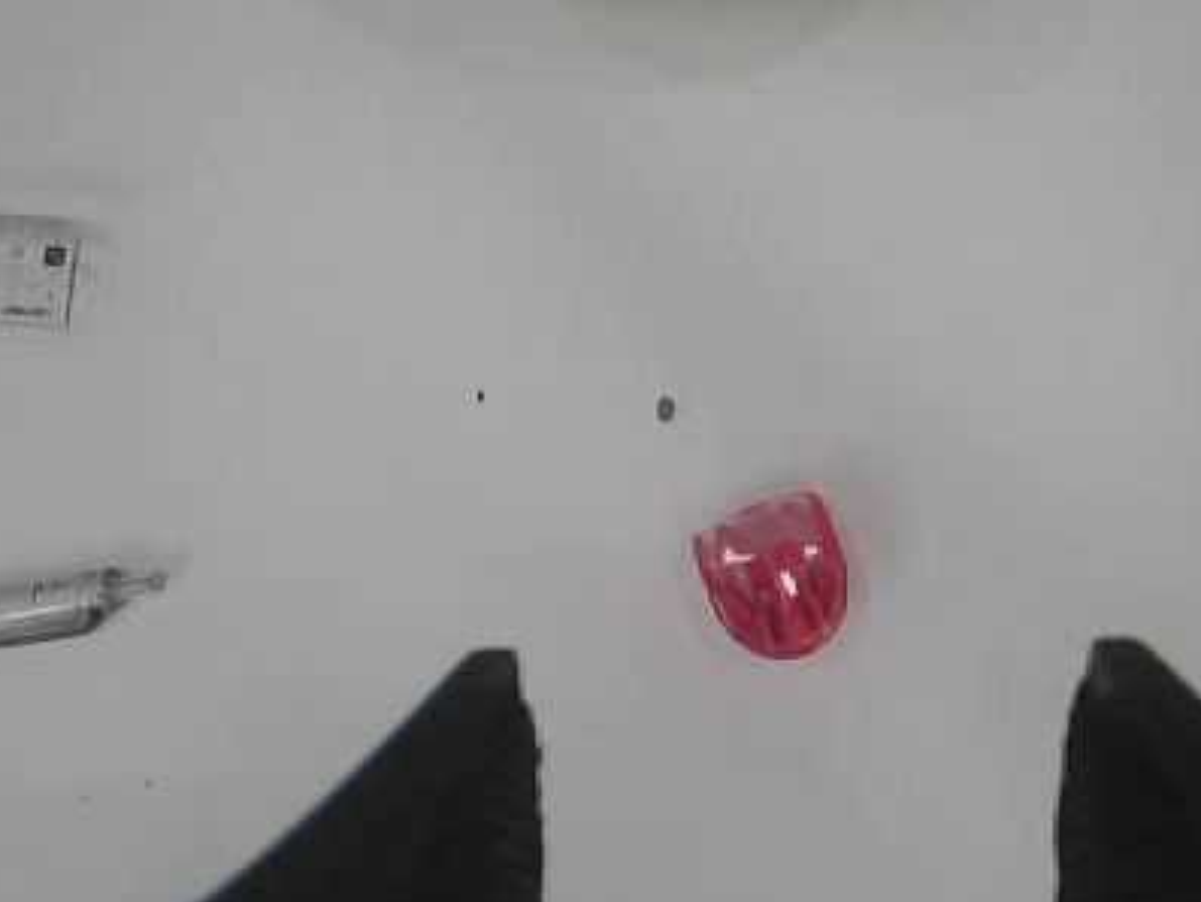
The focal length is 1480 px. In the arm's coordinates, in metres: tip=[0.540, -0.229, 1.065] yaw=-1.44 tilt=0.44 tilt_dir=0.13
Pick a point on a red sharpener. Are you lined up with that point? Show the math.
Red sharpener: pixel (772, 573)
Where the gripper would land: (775, 486)
Offset right in the picture ~ -0.001 m
Offset up in the picture ~ -0.021 m
Picture right, in the arm's axes = (cos(yaw), sin(yaw)) = (cos(-1.44), sin(-1.44)) = (0.130, -0.991)
Picture up, in the arm's axes = (-sin(yaw), cos(yaw)) = (0.991, 0.130)
Move = offset right * picture right + offset up * picture up = -0.001 * (0.130, -0.991) + (-0.021) * (0.991, 0.130) = (-0.021, -0.002) m
New position = tip + move = (0.540, -0.229) + (-0.021, -0.002) = (0.519, -0.231) m
Distance to move = sqrt((-0.021)**2 + (-0.002)**2) = 0.021 m
Lined up (within 0.02 m)? 0.021 >= 0.02, so no
